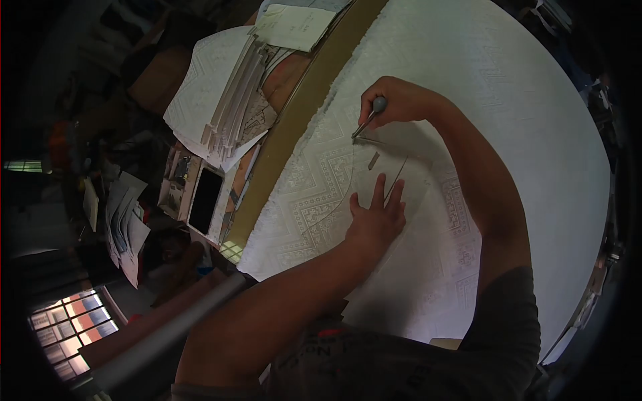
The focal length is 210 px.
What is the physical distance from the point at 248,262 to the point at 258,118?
32.4 cm

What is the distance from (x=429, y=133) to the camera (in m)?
0.351

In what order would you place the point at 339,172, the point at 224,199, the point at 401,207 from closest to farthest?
the point at 401,207
the point at 339,172
the point at 224,199

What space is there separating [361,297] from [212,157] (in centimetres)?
43.5

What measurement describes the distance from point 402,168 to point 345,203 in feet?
0.416

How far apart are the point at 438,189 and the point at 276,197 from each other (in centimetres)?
32.2

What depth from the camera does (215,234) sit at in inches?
18.22

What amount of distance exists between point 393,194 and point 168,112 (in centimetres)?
51.2

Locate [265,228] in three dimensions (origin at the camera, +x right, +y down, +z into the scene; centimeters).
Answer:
(-10.9, 7.0, 41.5)

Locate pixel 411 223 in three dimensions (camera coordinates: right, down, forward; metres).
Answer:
(0.180, 0.054, 0.362)

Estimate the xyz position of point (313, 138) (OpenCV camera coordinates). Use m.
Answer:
(-0.009, -0.111, 0.393)

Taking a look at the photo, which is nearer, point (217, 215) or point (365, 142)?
point (365, 142)

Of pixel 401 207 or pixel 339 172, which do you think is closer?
pixel 401 207

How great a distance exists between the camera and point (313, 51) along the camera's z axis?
402 millimetres

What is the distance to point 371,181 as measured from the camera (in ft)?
1.222

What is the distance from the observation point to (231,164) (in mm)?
445

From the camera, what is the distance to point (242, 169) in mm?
446

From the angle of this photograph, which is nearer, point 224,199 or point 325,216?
point 325,216

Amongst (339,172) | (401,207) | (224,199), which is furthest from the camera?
(224,199)

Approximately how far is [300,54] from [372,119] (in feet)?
0.879

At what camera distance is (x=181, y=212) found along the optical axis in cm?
45.2

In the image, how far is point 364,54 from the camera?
1.200ft

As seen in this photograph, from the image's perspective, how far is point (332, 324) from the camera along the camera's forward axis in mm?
366
